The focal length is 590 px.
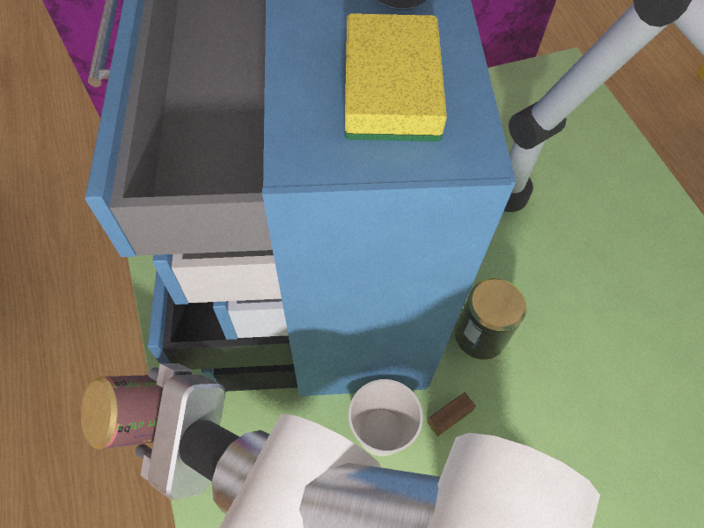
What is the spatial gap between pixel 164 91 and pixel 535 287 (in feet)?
1.946

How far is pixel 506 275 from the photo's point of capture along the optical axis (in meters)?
0.899

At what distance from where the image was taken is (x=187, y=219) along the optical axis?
1.450 ft

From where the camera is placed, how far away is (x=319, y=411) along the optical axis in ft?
2.591

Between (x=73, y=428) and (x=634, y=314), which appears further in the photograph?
(x=73, y=428)

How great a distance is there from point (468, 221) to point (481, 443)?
0.531 feet

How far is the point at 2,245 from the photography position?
196.5 cm

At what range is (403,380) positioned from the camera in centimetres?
76.9

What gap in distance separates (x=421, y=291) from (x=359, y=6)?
10.01 inches

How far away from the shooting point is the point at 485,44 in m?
1.233

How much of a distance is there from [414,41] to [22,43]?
8.359 feet

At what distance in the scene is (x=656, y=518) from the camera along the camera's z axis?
28.84 inches

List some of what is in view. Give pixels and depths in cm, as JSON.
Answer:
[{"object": "cup", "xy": [385, 417], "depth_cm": 78.3}, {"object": "sponge", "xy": [393, 78], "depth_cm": 42.7}, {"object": "can", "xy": [489, 318], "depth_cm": 74.1}, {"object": "block", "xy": [451, 414], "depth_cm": 76.4}]

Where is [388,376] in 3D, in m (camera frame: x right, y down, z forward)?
(0.046, 0.142, 0.750)

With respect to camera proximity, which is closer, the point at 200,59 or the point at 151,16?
the point at 151,16

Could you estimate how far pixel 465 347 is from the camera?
0.816 m

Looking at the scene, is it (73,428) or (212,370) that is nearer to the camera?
(212,370)

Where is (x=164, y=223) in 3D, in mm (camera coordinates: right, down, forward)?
(-140, -31, 444)
